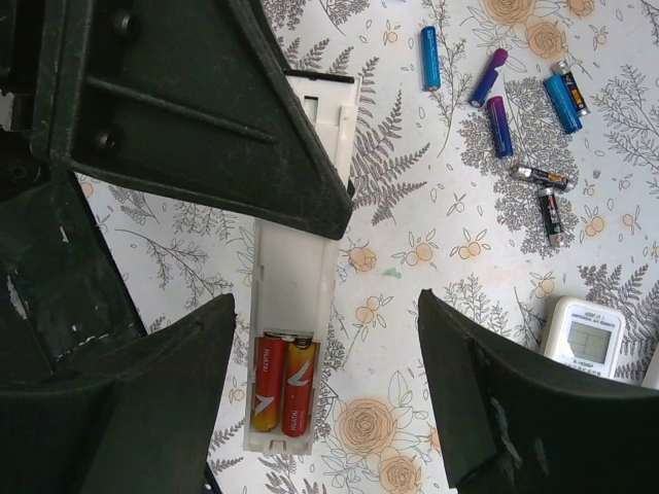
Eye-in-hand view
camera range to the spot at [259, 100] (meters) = 0.11
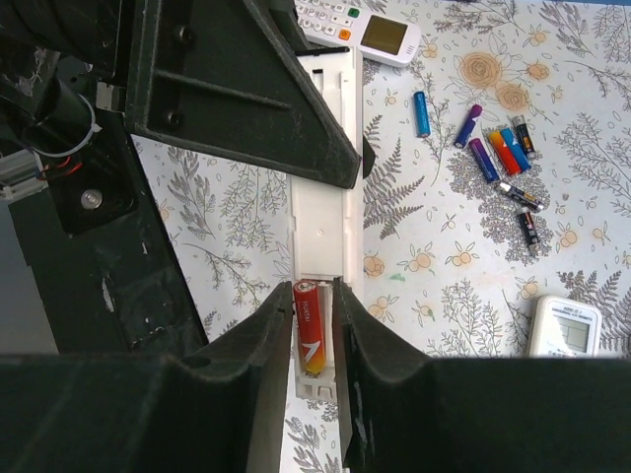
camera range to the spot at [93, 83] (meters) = 0.37
